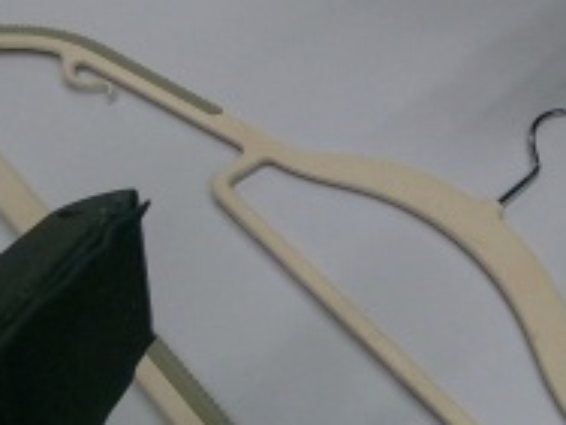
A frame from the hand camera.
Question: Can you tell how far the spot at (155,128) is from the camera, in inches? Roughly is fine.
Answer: 10

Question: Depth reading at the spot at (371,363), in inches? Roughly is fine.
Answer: 8

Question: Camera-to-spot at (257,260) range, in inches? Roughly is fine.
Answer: 9

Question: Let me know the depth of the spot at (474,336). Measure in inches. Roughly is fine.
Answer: 8

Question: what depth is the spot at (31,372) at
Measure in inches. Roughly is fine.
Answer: 3

